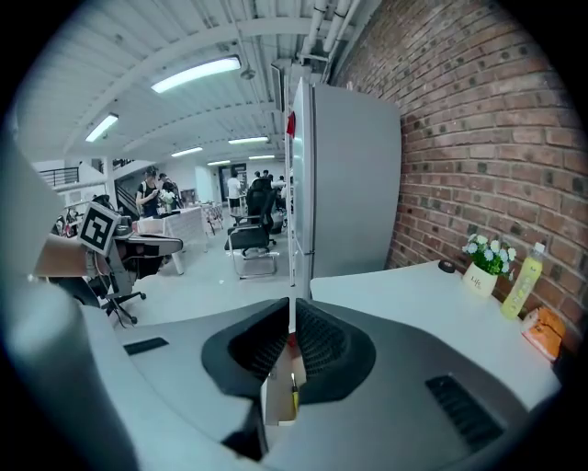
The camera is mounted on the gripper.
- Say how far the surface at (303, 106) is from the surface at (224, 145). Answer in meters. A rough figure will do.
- Roughly 4.28 meters.
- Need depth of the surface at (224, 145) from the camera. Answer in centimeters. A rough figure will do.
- Roughly 356 centimeters.
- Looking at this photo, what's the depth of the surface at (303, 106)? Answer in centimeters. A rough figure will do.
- Roughly 47 centimeters.
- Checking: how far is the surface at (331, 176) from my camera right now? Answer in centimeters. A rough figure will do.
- Roughly 59 centimeters.
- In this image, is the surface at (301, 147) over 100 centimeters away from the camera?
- No.
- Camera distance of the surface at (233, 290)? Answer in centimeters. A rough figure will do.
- Roughly 137 centimeters.
